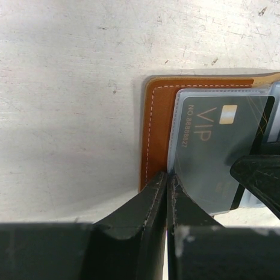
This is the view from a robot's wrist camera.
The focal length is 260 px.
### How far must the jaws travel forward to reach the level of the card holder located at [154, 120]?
Approximately 10 millimetres

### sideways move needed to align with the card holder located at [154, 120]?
Left: 6 millimetres

